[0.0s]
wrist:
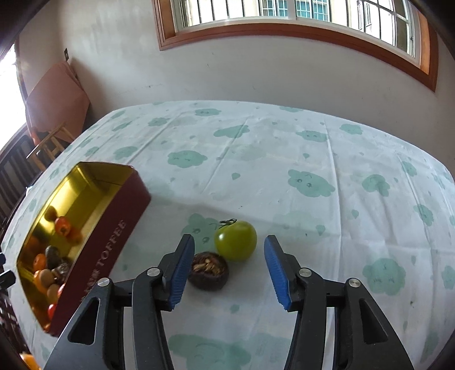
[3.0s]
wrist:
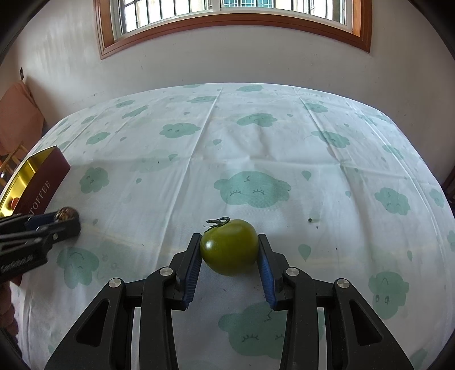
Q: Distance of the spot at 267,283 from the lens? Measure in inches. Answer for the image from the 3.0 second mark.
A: 3 inches.
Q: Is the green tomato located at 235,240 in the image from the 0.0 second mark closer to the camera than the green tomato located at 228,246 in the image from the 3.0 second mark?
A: Nope.
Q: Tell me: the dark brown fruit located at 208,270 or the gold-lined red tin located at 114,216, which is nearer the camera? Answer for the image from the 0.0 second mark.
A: The dark brown fruit.
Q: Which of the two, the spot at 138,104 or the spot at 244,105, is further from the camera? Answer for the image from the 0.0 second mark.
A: The spot at 138,104.
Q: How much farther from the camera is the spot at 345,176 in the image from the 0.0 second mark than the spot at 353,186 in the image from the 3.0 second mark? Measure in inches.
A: 2 inches.
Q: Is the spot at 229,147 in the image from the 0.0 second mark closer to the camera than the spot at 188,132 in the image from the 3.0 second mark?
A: Nope.
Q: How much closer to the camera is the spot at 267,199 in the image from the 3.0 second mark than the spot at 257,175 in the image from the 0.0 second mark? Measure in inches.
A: 3 inches.
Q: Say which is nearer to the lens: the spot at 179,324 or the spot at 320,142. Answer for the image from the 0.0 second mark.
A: The spot at 179,324.
